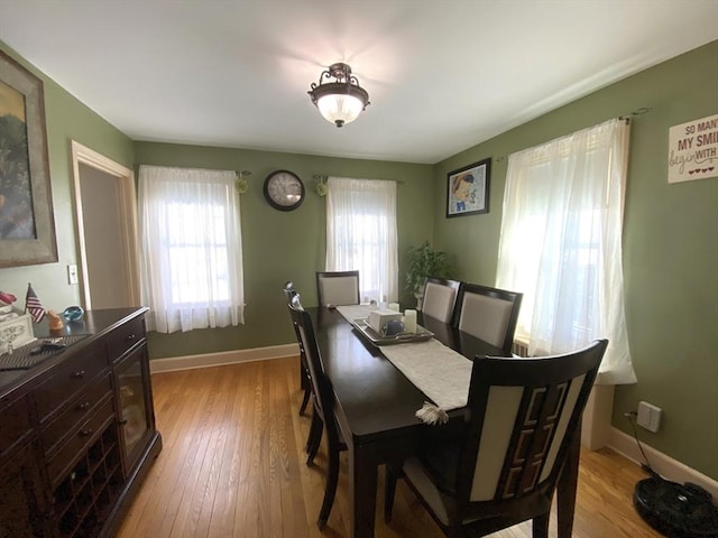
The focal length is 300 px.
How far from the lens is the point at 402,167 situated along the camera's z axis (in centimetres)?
380

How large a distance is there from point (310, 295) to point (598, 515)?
2.88m

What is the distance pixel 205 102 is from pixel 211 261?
1.54 m

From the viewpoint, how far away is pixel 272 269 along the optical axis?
340 cm

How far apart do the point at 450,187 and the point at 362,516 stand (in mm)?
3363

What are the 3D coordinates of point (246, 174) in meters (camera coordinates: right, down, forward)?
(-1.22, -1.03, 3.22)

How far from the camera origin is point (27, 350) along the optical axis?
1.12m

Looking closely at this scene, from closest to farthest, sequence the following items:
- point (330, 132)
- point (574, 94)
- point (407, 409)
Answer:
point (407, 409) < point (574, 94) < point (330, 132)

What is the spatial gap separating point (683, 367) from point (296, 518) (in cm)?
222

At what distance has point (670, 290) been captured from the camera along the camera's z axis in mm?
1677

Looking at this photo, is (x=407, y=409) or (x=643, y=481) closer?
(x=407, y=409)

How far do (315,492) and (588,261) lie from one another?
221 centimetres

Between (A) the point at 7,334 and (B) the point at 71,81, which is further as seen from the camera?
(B) the point at 71,81

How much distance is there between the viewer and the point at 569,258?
2.10 m

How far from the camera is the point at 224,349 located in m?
3.32

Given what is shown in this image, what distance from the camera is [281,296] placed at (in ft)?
11.4

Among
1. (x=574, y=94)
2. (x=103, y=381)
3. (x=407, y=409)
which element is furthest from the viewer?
(x=574, y=94)

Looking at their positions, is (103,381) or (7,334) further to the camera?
(103,381)

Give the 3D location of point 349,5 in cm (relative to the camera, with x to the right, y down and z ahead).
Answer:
(-4, -114, 128)

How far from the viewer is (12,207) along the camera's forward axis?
1457 millimetres

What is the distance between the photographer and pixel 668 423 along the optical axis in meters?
1.71

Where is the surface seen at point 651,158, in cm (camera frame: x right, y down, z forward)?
(172, -65, 174)

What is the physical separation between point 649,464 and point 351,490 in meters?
1.97
